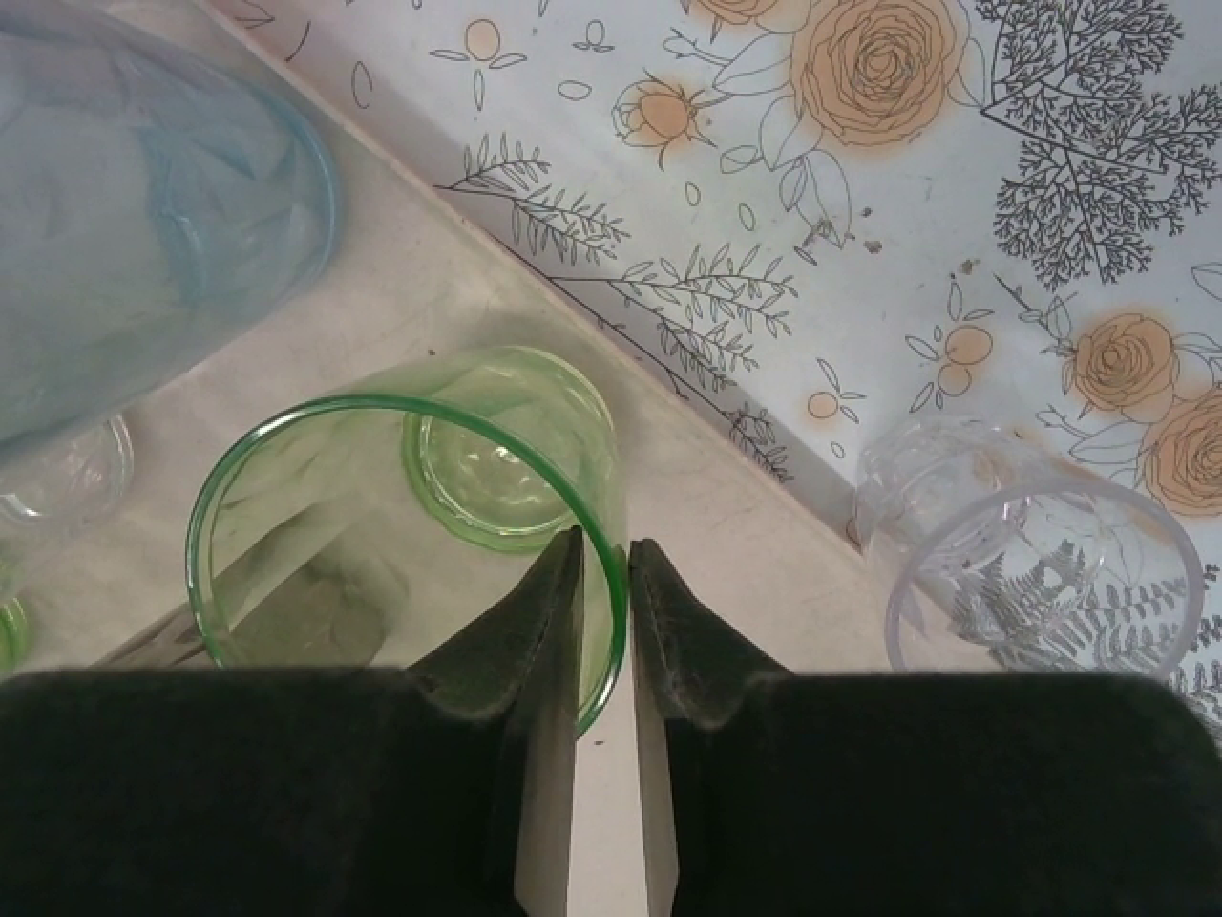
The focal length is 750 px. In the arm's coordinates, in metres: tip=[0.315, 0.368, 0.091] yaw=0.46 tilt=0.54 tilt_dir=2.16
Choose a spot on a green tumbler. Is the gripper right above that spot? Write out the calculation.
Green tumbler: pixel (379, 511)
Spot straight below the gripper: (630, 439)
Gap right in the picture ≈ -0.061 m
Gap up in the picture ≈ -0.009 m
Picture right, in the arm's axes = (cos(yaw), sin(yaw)) = (cos(0.46), sin(0.46)) = (0.896, 0.444)
Picture up, in the arm's axes = (-sin(yaw), cos(yaw)) = (-0.444, 0.896)
Move = gap right × picture right + gap up × picture up = -0.061 × (0.896, 0.444) + (-0.009) × (-0.444, 0.896) = (-0.051, -0.035) m
Target = tip + move = (0.315, 0.368) + (-0.051, -0.035) = (0.264, 0.333) m
Distance to move = √((-0.051)² + (-0.035)²) = 0.062 m
Lined up (within 0.02 m)? 0.062 ≥ 0.02, so no
